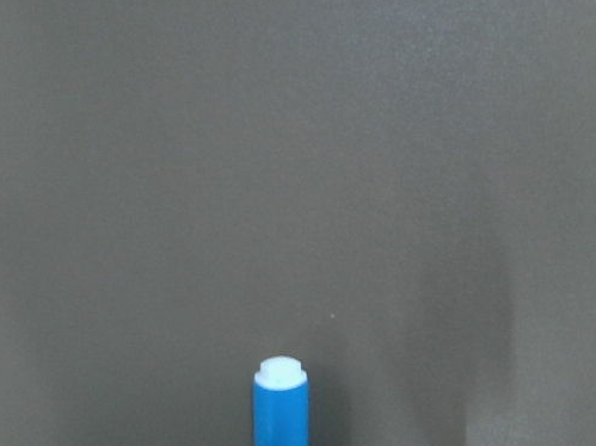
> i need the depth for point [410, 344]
16 centimetres
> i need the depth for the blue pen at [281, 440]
14 centimetres
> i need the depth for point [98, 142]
16 centimetres
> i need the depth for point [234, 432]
17 centimetres
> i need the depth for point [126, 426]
17 centimetres
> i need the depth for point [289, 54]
16 centimetres
